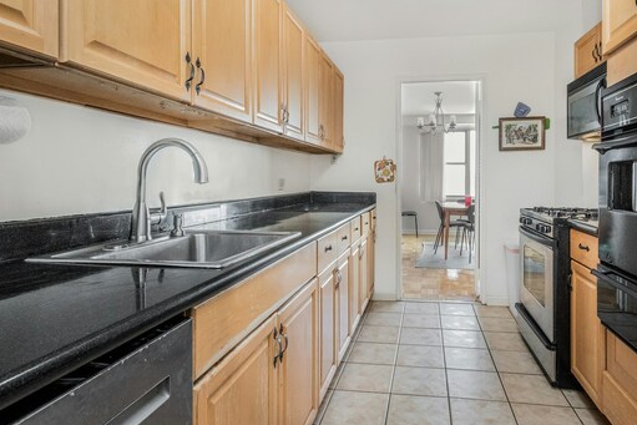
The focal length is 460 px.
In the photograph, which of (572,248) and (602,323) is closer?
(602,323)

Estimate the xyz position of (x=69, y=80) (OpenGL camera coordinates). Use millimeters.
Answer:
(-622, 330, -1134)

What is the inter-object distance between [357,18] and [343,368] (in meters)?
2.57

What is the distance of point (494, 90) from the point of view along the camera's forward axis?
158 inches

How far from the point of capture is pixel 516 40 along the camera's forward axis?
3948mm

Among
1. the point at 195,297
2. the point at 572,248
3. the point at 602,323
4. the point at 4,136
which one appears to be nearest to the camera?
the point at 195,297

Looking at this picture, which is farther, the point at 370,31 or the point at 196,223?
the point at 370,31

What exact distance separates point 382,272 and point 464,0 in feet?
7.63

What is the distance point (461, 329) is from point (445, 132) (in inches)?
226

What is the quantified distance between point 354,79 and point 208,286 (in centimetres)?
360

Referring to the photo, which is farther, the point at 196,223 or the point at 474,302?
the point at 474,302

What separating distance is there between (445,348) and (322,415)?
47.0 inches

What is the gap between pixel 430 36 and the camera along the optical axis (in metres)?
4.04

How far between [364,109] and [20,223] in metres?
3.40

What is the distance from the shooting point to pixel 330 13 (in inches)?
137

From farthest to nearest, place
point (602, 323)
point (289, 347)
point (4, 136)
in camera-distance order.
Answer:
point (602, 323) → point (289, 347) → point (4, 136)

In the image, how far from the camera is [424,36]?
13.2 feet

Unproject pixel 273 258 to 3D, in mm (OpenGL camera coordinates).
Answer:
(-129, -131, -1318)

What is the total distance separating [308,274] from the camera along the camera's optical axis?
179 centimetres

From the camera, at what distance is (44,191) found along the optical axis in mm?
1314

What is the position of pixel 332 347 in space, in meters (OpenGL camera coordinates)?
(0.07, -0.67, -2.32)

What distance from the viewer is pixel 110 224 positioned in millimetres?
1551

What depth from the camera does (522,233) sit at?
10.4 ft
